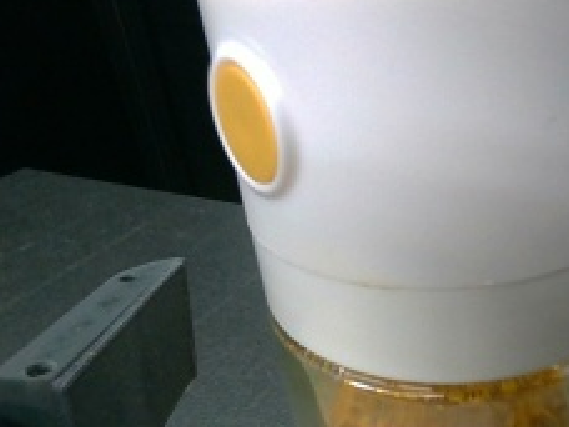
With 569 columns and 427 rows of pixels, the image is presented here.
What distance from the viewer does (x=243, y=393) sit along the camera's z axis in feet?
0.780

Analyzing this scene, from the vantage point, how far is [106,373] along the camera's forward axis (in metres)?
0.074

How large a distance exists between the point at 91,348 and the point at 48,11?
153.9 cm

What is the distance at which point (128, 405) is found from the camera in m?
0.079

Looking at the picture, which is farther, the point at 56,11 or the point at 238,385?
the point at 56,11

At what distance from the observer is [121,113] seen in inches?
64.13

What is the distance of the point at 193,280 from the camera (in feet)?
1.071

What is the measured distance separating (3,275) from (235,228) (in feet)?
0.485

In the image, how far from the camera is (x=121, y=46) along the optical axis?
1519mm

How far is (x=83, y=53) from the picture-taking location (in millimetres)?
1514

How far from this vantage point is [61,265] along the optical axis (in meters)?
0.370

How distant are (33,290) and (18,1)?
1.231 meters

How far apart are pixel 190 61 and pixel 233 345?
141.6 cm

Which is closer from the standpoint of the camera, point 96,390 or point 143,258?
point 96,390

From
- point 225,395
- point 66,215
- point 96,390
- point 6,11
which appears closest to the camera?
point 96,390

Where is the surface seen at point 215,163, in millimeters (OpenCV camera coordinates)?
(-201, -150, 1718)

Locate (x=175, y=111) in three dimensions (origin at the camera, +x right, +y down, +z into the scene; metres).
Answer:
(-0.309, -0.297, 1.673)

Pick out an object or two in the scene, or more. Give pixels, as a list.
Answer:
- jar (437, 173)
